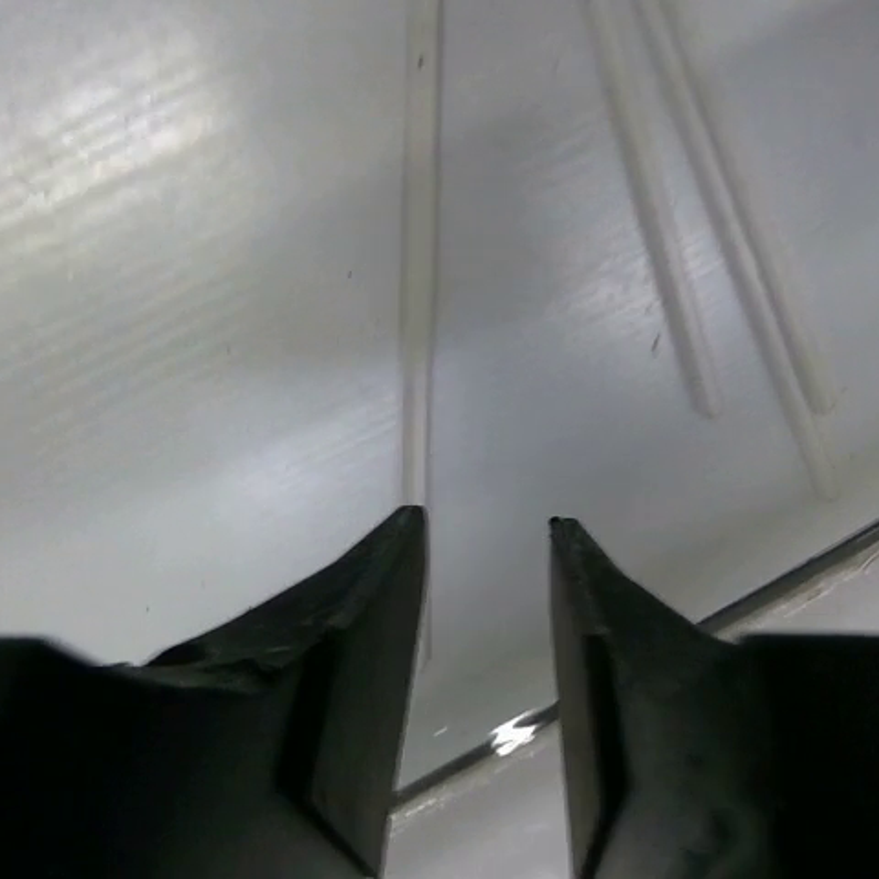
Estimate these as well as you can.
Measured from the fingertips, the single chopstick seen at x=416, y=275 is 7.2cm away.
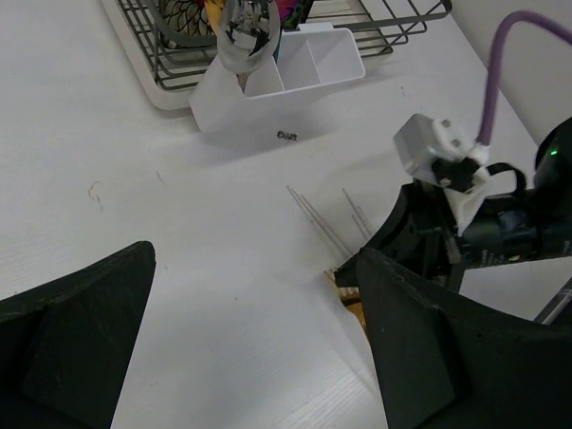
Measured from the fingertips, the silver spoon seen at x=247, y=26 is 14.5cm away.
